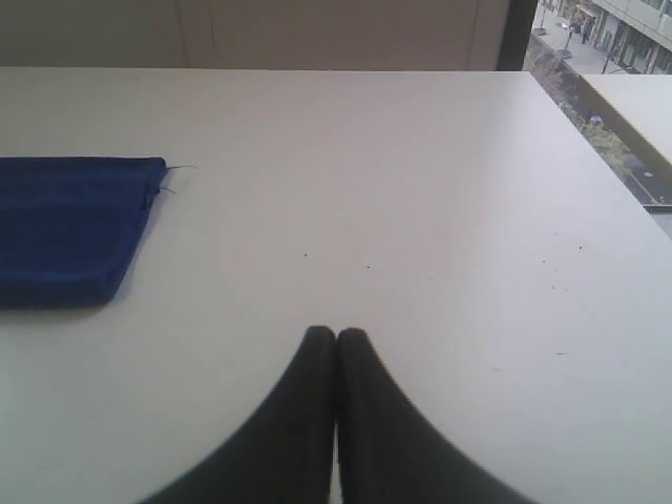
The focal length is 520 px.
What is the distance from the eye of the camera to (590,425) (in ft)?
0.912

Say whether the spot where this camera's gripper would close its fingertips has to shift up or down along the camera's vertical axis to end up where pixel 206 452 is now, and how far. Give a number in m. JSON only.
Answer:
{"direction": "down", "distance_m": 0.080}

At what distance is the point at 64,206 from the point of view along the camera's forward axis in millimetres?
415

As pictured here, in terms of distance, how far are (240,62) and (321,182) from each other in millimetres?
656

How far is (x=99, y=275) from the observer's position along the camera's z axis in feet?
1.125

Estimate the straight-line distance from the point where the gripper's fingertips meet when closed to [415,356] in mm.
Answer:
204

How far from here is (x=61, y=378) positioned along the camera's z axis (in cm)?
29.7

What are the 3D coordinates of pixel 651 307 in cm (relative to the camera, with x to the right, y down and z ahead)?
(21.2, 5.2, 35.0)

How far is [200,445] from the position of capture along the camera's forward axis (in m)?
0.266

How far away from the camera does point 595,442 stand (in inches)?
10.64

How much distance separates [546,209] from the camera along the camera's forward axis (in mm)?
440

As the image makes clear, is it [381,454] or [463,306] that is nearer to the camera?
[381,454]

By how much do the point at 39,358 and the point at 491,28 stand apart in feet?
3.262

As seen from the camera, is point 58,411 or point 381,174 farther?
point 381,174

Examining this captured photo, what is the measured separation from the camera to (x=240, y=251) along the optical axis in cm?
38.9

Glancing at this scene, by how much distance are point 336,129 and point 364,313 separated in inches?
10.54

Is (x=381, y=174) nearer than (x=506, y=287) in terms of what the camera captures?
No

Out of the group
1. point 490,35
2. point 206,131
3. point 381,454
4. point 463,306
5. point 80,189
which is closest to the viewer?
point 381,454

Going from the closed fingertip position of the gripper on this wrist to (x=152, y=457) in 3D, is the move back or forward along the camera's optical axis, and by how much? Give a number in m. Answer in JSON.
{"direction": "forward", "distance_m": 0.140}

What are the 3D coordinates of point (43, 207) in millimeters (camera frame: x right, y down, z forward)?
(-231, -18, 414)

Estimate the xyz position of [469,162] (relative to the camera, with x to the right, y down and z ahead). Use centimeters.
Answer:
(13.0, -6.6, 50.0)

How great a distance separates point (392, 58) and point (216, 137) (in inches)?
24.39

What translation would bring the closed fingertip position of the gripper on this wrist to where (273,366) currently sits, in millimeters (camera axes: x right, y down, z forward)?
(-35, 49, 185)

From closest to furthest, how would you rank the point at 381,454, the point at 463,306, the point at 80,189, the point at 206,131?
the point at 381,454 → the point at 463,306 → the point at 80,189 → the point at 206,131

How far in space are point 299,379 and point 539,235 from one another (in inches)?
14.23

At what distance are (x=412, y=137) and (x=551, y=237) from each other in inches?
7.54

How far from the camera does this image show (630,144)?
0.596m
